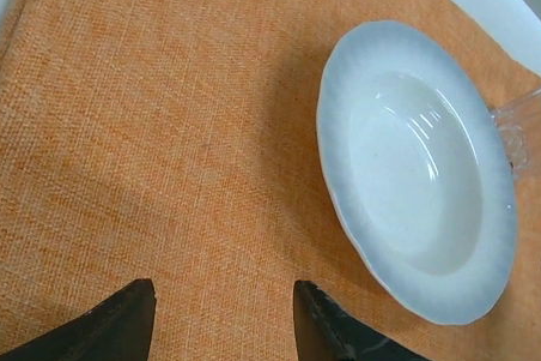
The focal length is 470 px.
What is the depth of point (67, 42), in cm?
18.8
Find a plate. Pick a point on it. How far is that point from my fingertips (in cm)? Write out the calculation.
Where the fingertips would meet: pixel (230, 290), depth ≈ 14.9 cm
Plate: pixel (417, 172), depth ≈ 31.2 cm
Ahead = object depth − fingertip depth = 31.2 − 14.9 = 16.3 cm
Right of the fingertips ≈ 11.8 cm
Down from the fingertips ≈ -6.1 cm
Distance = √(ahead² + right² + down²) = √(16.3² + 11.8² + (-6.1)²) = 21.0 cm
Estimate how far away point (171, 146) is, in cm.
21.3
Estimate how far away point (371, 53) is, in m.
0.266
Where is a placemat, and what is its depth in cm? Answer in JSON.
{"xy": [129, 139], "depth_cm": 20.1}
